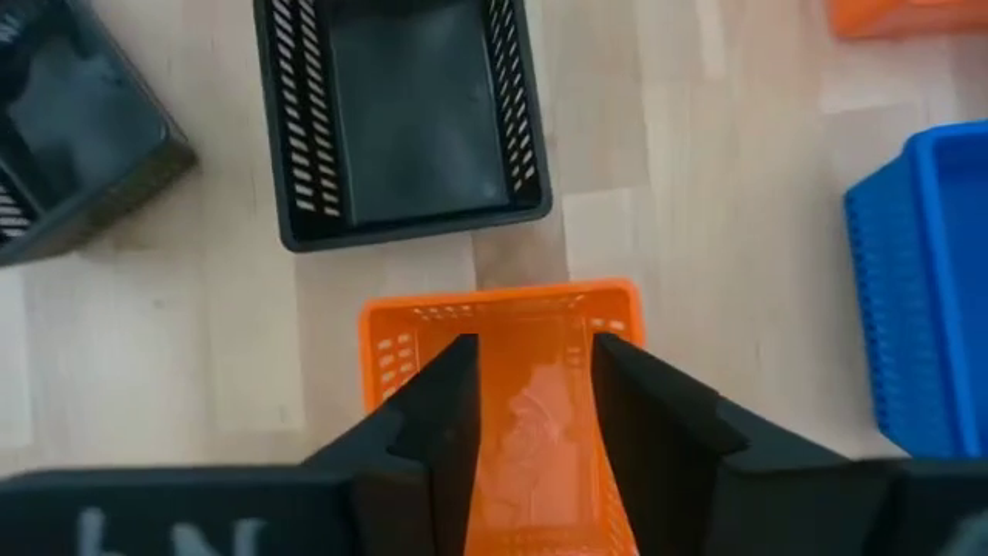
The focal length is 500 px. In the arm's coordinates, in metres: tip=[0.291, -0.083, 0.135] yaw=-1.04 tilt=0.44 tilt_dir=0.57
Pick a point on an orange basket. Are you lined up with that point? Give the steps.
Orange basket: pixel (502, 328)
Where the gripper would land: (519, 338)
Offset right in the picture ≈ -0.009 m
Offset up in the picture ≈ 0.006 m
Picture right, in the arm's axes = (cos(yaw), sin(yaw)) = (cos(-1.04), sin(-1.04)) = (0.506, -0.862)
Picture up, in the arm's axes = (-sin(yaw), cos(yaw)) = (0.862, 0.506)
Move = offset right * picture right + offset up * picture up = -0.009 * (0.506, -0.862) + 0.006 * (0.862, 0.506) = (0.001, 0.011) m
Target = tip + move = (0.291, -0.083) + (0.001, 0.011) = (0.292, -0.072) m
Length of the move = sqrt(0.001^2 + 0.011^2) = 0.011 m
Lined up (within 0.02 m)? 0.011 < 0.02, so yes
